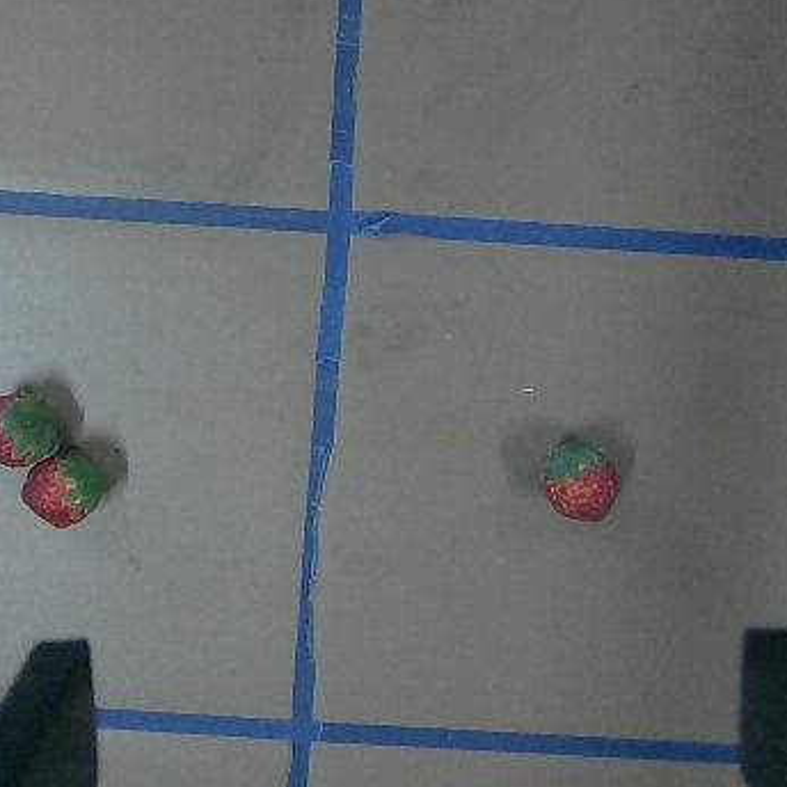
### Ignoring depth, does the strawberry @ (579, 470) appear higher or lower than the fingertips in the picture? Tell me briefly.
The strawberry @ (579, 470) is higher in the picture.

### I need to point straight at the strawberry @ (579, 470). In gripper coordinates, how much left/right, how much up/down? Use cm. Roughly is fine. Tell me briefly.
You'd move 9 centimeters to the right and 5 centimeters down.

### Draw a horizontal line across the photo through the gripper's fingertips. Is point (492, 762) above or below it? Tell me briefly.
In the photo, point (492, 762) is below the gripper's fingertips.

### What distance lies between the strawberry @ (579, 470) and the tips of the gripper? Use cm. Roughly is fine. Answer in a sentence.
Measured at the fingertips, my distance to the strawberry @ (579, 470) is 31 centimeters.

